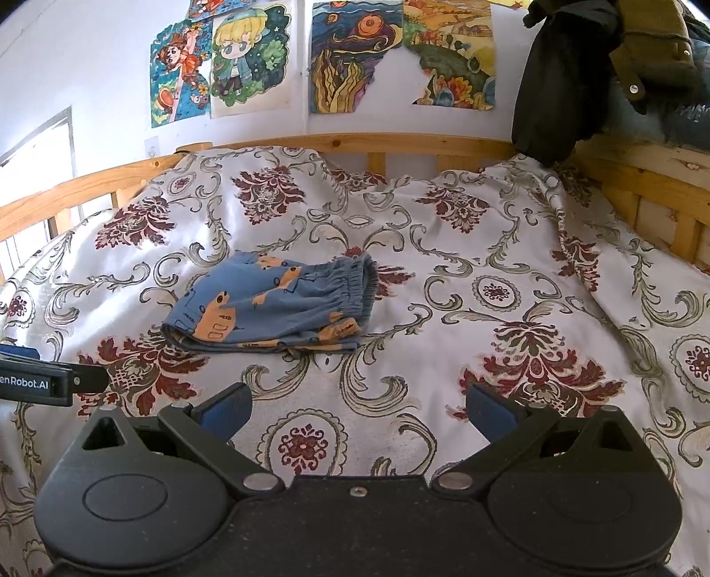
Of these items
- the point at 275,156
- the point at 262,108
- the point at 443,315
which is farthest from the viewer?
the point at 262,108

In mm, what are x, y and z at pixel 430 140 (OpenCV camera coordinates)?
(189, -438, 786)

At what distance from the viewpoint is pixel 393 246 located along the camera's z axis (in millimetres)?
560

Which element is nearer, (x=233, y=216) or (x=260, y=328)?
(x=260, y=328)

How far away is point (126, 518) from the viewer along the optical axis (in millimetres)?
37

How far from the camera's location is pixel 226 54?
734mm

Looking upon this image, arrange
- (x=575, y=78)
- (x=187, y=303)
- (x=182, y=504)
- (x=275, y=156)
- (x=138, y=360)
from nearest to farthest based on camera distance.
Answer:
(x=182, y=504) → (x=138, y=360) → (x=187, y=303) → (x=575, y=78) → (x=275, y=156)

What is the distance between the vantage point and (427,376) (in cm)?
28.8

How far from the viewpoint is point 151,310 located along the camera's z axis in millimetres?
373

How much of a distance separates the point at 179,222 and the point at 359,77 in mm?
640

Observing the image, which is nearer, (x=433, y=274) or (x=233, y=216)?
(x=433, y=274)

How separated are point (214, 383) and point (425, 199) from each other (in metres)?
0.49

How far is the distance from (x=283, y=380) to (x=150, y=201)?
0.48 meters

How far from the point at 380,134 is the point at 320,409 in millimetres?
761

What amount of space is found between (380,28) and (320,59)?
0.640 ft

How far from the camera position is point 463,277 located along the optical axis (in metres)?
0.45

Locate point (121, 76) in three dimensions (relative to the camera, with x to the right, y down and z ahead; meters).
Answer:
(-0.858, -0.830, 0.744)

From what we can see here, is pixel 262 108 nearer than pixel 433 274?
No

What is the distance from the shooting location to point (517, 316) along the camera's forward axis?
1.182 feet

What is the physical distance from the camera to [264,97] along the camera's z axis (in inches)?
31.62

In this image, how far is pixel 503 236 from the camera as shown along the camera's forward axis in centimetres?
52.3

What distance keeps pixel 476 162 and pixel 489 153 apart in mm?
45

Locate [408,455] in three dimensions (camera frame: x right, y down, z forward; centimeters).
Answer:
(3.6, 10.7, 22.0)
